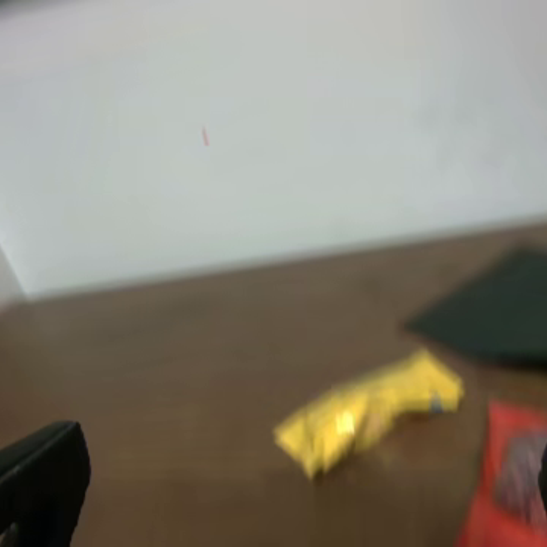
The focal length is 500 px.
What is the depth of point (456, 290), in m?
0.48
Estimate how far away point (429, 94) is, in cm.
55.0
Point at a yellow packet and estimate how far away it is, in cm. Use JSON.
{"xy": [345, 420], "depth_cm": 32.0}
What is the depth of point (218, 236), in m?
0.65
